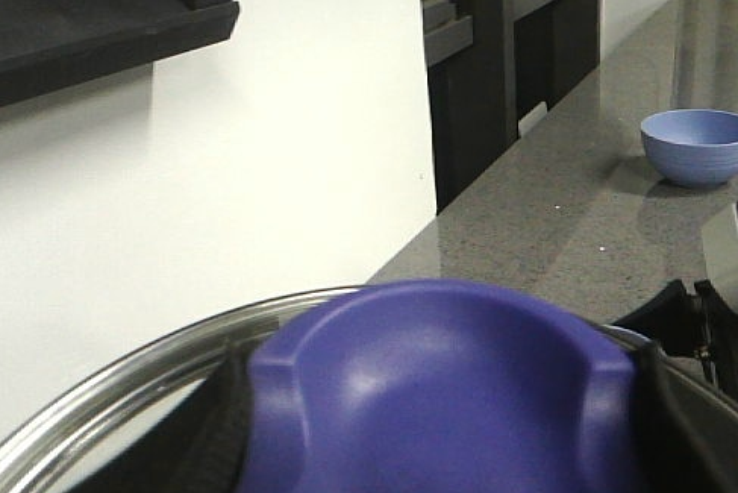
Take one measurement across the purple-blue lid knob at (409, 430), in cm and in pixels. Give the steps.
Actual size ≈ 4.7 cm
Opposite edges: (252, 430), (629, 430)
Apparent size = 629 - 252 = 377 px
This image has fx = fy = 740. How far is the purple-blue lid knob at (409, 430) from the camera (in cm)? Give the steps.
Distance from the camera = focal length * actual size / apparent size = 740 * 4.7 / 377 = 9.2 cm
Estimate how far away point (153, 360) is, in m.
0.191
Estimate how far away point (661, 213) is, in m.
0.895
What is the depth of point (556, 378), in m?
0.102
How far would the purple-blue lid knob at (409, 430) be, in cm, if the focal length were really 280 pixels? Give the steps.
Distance from the camera = focal length * actual size / apparent size = 280 * 4.7 / 377 = 3.5 cm
